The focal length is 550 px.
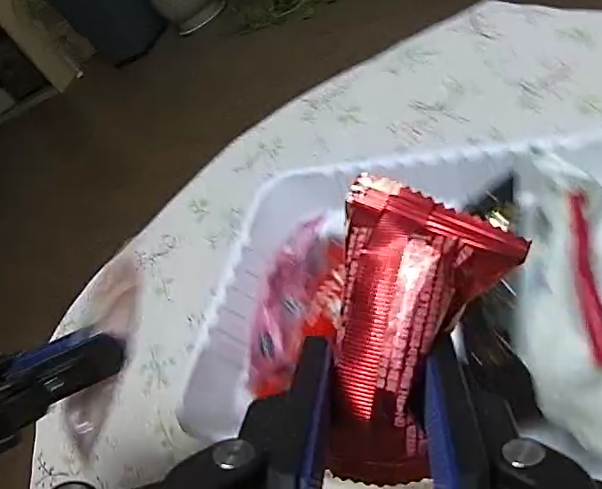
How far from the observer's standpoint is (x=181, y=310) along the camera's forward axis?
413 millimetres

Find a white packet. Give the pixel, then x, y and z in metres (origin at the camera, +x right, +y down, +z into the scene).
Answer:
(570, 308), at (0.120, 0.030, 0.222)

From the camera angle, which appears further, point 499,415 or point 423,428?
point 423,428

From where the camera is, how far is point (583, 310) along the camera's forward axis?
0.707 ft

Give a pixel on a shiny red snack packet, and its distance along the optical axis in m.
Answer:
(401, 291), 0.115 m

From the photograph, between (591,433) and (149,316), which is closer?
(591,433)

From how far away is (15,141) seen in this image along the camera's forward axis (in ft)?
8.955

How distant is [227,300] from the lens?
35.3 cm

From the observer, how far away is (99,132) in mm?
2079

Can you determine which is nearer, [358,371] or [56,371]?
[358,371]

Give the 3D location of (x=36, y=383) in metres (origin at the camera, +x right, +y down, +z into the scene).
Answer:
(-0.104, 0.054, 0.190)

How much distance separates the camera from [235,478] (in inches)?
3.01

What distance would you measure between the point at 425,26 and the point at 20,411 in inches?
54.69

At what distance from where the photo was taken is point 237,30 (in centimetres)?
192.3

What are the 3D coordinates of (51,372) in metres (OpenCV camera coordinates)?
(-0.101, 0.052, 0.199)

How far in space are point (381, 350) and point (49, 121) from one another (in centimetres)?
287.1

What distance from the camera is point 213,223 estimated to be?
1.500 feet

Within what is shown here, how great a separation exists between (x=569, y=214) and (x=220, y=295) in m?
0.220

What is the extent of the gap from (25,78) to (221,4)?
1.500 metres
